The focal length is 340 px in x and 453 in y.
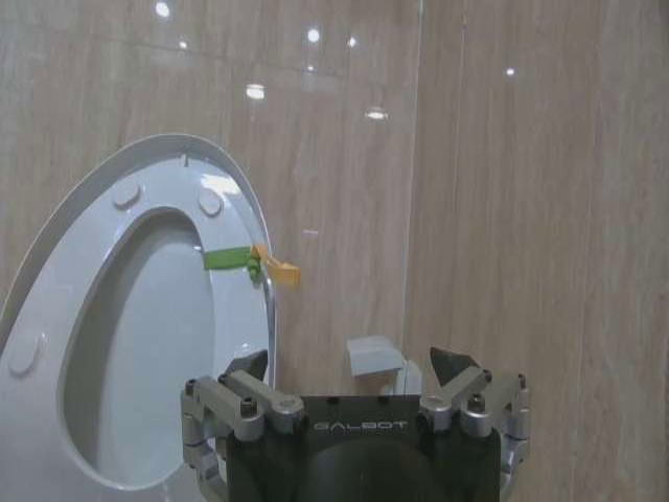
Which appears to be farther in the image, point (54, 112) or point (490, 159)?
point (54, 112)

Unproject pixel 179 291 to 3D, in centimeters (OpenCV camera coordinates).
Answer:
(-25.4, 4.4, 54.8)

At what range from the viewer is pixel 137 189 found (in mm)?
532

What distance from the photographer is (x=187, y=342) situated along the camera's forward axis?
539mm

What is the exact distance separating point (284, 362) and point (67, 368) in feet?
1.49

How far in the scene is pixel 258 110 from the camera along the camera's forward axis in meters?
0.85

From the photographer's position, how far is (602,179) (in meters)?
0.35

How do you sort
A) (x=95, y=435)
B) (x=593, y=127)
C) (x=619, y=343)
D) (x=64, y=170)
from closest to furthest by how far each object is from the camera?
(x=619, y=343)
(x=593, y=127)
(x=95, y=435)
(x=64, y=170)

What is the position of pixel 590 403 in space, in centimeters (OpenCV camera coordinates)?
(25.4, 11.2, 33.8)

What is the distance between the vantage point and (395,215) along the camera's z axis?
34.52 inches

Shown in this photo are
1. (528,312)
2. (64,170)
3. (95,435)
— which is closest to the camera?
(528,312)

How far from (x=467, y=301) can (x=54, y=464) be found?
63.7 centimetres

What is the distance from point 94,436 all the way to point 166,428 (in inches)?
4.01

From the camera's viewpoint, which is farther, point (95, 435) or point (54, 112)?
point (54, 112)

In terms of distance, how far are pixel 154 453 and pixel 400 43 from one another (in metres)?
0.88

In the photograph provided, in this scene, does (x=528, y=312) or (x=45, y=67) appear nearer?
(x=528, y=312)

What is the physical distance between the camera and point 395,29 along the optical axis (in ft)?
2.95

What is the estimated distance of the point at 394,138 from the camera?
2.901ft

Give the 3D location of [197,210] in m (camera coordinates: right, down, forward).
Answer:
(-0.220, -0.052, 0.534)

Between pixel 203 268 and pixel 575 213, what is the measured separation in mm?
519

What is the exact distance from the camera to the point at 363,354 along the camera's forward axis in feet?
2.36

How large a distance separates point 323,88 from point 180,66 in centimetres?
35.9

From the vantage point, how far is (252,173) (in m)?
0.84
